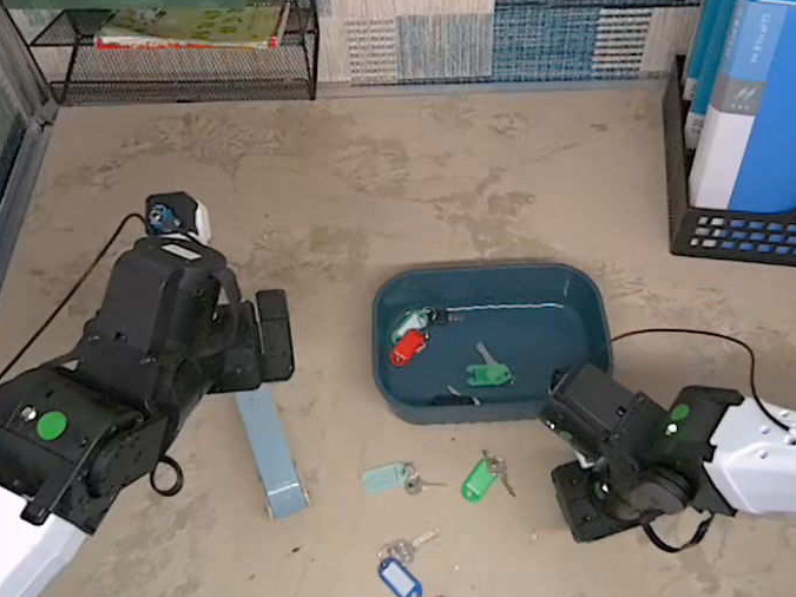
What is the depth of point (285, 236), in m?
1.082
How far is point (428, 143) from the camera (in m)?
1.191
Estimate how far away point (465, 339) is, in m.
0.987
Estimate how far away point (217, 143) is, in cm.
117.7
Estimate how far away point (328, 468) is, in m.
0.903
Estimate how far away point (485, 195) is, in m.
1.123
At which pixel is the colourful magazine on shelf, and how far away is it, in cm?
(202, 25), 102.2 cm
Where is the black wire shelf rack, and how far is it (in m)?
(104, 20), 1.020 m
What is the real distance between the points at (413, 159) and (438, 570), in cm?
50.3
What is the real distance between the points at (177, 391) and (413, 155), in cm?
65.4
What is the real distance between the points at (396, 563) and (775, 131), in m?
0.575
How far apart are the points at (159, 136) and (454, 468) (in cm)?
59.4
